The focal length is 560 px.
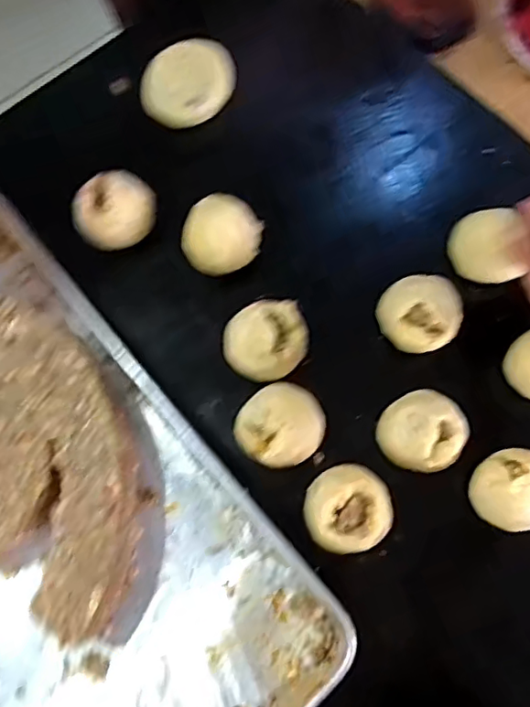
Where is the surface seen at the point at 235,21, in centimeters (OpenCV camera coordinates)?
(-4.4, -50.0, 84.2)

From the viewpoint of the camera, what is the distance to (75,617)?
46.5 cm

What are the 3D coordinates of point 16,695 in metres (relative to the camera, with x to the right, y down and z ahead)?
(-0.222, 0.307, 0.501)

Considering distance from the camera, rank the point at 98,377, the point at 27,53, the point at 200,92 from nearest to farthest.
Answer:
the point at 98,377, the point at 200,92, the point at 27,53

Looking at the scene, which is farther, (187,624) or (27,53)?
(27,53)

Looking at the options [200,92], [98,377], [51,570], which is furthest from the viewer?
[200,92]

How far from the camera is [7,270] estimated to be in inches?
23.95

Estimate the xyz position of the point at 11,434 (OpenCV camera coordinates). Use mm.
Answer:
(-232, 75, 513)

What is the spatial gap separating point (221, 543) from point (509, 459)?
27.8 cm

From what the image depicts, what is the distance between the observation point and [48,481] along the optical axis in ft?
1.645

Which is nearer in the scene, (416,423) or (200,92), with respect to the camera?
(416,423)

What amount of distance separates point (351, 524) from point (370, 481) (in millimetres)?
43

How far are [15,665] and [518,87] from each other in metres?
0.866

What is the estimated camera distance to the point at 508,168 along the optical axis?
2.131 feet

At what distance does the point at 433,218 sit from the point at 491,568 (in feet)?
1.297

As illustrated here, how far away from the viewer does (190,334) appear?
605mm

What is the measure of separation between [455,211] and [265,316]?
0.276 m

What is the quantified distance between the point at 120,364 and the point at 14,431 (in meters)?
0.112

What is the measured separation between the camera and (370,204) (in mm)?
682

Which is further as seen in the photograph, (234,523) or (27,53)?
(27,53)

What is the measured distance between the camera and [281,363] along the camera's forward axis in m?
0.541

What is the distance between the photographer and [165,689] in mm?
499

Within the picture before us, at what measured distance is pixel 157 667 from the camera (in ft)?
1.657
